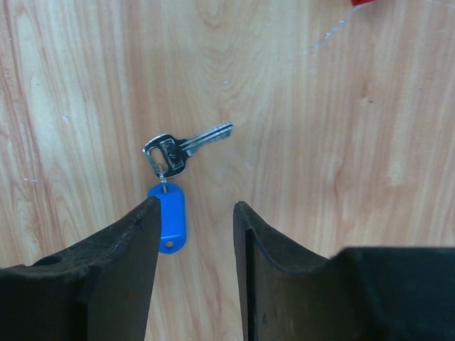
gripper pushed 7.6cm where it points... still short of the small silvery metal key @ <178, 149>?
nope

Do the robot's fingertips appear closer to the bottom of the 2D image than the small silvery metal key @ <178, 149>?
Yep.

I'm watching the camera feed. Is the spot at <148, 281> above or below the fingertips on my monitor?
The spot at <148, 281> appears below the fingertips in the photo.

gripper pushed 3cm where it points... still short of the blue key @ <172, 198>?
nope

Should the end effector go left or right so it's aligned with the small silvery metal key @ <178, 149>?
I'd say left.

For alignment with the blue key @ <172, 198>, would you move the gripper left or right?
Hmm, left.

